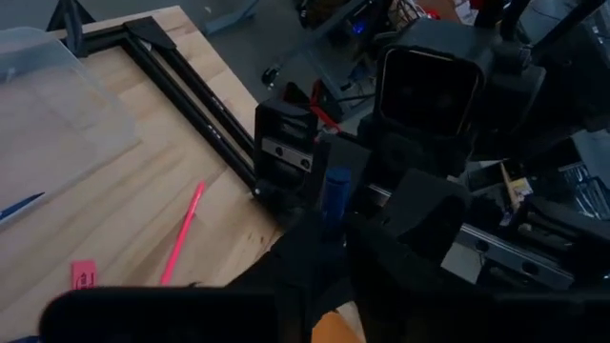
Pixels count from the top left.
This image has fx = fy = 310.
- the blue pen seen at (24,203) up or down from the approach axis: down
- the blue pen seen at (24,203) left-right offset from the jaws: left 29.6 cm
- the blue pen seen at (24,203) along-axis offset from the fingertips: 18.1 cm
